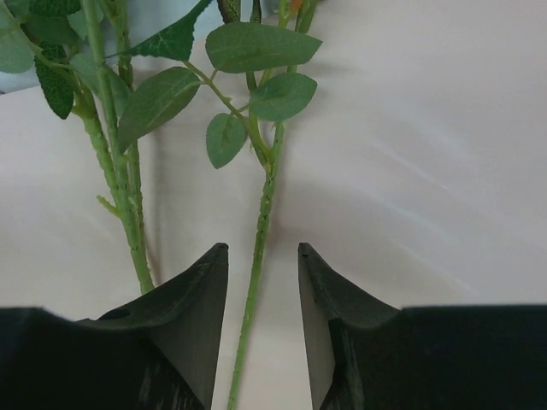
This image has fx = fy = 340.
**What's the distance between the spot at (265, 168) and the spot at (324, 201)? (Unit: cm) Tell me briefly.**
About 3.6 centimeters.

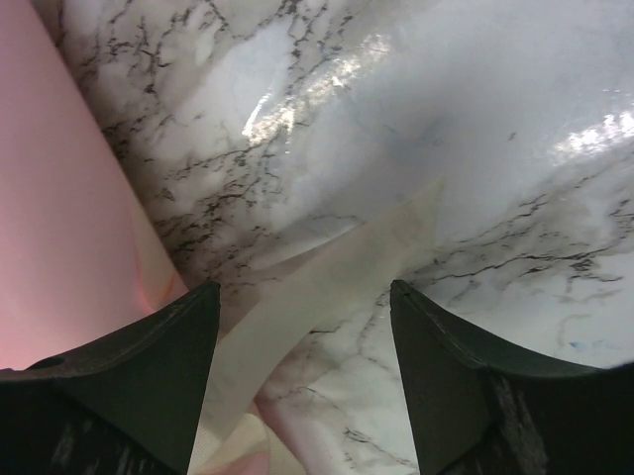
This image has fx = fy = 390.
**What's the distance between the spot at (60, 25) and the spot at (30, 274)? (Unit: cm) Tell me briefly.**
About 9.7 centimeters.

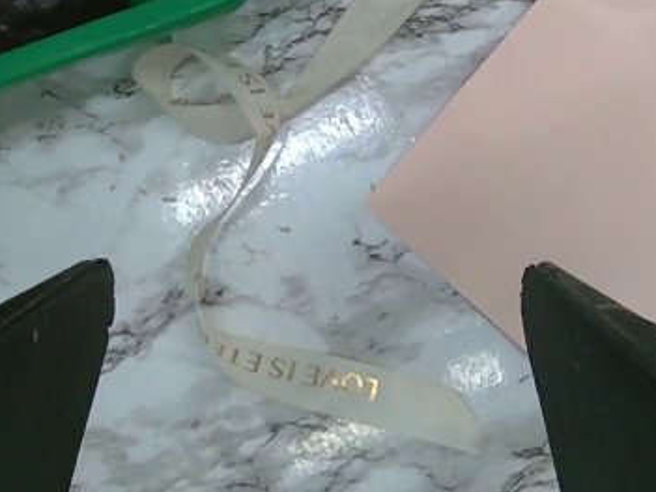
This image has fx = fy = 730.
**What's the distance between the spot at (193, 141) and the spot at (28, 470)? (Unit: cm) Tell me briefly.**
About 22.9 centimeters.

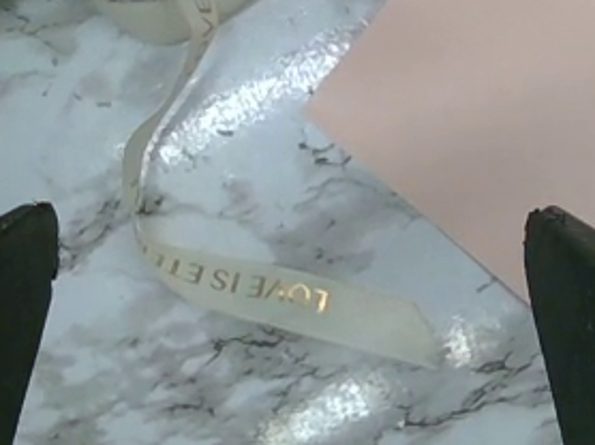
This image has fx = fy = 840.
**What's the distance between the spot at (116, 20) and the spot at (317, 131)? (Unit: cm) Tell me briefly.**
About 9.9 centimeters.

